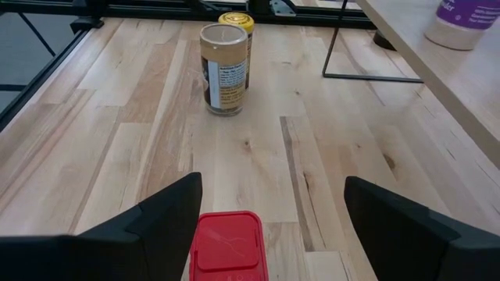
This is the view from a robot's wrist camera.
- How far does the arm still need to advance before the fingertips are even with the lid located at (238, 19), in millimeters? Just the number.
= 282
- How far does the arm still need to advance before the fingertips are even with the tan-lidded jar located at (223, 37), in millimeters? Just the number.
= 234
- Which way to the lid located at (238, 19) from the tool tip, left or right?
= left
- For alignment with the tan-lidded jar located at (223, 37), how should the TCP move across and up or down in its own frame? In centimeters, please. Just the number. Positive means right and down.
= [-4.4, -6.8]
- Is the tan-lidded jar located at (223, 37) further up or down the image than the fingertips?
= up
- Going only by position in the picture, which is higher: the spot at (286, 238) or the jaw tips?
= the jaw tips
